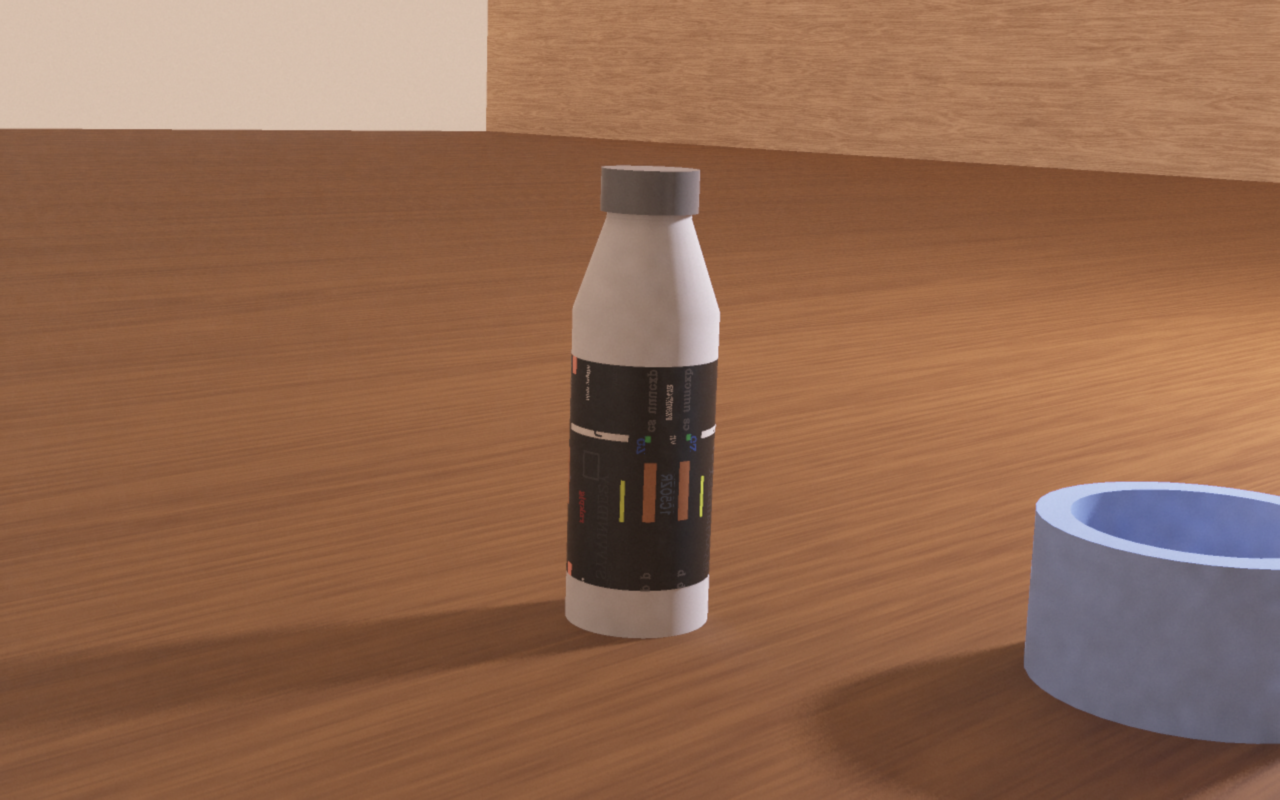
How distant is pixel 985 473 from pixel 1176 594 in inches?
12.05

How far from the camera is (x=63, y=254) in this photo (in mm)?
1485

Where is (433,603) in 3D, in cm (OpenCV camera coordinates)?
(-6.7, 6.6, 52.9)

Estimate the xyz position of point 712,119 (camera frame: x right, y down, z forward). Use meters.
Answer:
(0.216, -0.835, 4.878)

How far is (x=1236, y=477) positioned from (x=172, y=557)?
1.536ft

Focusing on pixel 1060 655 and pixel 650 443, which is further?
pixel 650 443

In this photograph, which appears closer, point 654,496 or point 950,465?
point 654,496

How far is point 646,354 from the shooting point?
48.5 centimetres

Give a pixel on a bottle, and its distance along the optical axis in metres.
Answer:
(642, 413), 0.488 metres

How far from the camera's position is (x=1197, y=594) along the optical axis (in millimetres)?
430

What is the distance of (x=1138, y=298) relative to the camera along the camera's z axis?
1.415 metres

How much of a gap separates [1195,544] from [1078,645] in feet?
0.266

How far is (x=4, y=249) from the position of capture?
151.0 cm

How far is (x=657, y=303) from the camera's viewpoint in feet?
1.589

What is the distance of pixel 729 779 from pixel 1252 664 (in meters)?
0.144

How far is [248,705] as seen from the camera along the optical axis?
43.8 cm

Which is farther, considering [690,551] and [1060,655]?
[690,551]

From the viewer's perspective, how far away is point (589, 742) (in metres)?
0.421
